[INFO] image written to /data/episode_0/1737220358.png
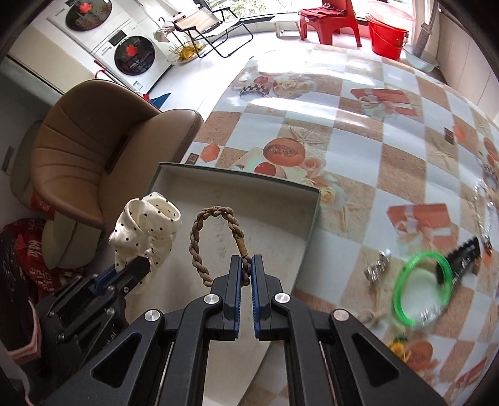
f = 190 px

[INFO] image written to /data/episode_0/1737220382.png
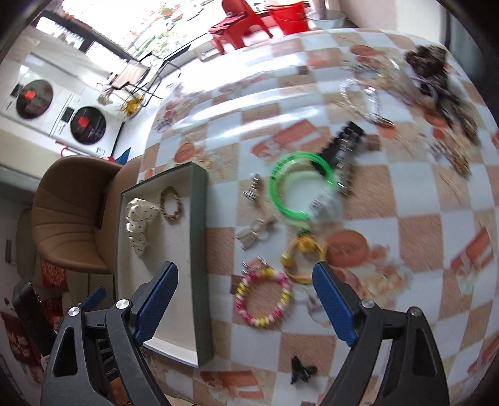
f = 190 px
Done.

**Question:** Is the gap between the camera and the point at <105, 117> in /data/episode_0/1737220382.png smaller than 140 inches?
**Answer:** Yes

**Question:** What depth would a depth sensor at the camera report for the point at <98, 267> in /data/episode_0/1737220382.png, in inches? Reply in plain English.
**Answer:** Depth: 23.4 inches.

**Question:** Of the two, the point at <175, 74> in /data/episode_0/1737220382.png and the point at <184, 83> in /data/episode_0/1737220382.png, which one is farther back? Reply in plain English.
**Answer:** The point at <175, 74> in /data/episode_0/1737220382.png is the more distant one.

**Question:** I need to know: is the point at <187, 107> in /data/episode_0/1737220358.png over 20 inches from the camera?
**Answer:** Yes

